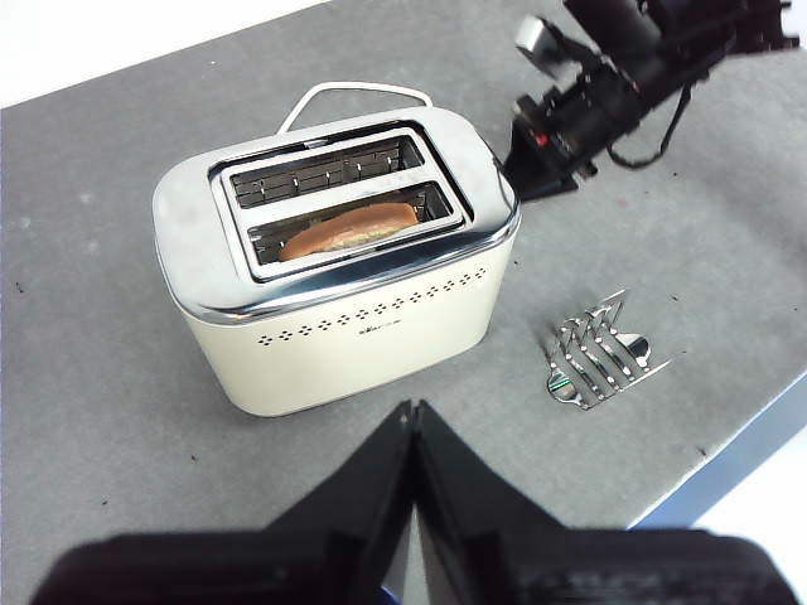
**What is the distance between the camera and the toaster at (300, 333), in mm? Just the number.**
378

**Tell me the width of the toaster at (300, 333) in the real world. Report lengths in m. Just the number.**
0.246

